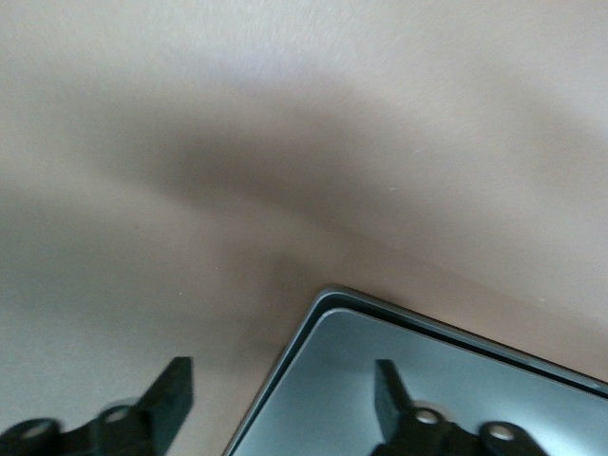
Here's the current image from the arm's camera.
<question>Looking at this photo, what's the depth of the spot at column 157, row 167 (m)? Round it.</question>
<answer>0.14</answer>
<question>Tell me the distance between the camera and the spot at column 427, row 52. (Unit: m) Round it.</question>
<answer>0.14</answer>
<question>between the spot at column 9, row 236 and the spot at column 495, row 243 which is further from camera</question>
<answer>spot at column 495, row 243</answer>
<question>I'm wondering how far the spot at column 495, row 243 is from the spot at column 157, row 167. (Unit: m) Round it.</question>
<answer>0.15</answer>
<question>For this image, determine the depth of the spot at column 209, row 270. (Unit: m) Round it.</question>
<answer>0.16</answer>
<question>Estimate how far from the lens the spot at column 508, row 244 is. (Unit: m) Round it.</question>
<answer>0.17</answer>
<question>The spot at column 135, row 346 closer than 0.4 m to the lens? Write 1 for yes and 0 for no.</question>
<answer>1</answer>
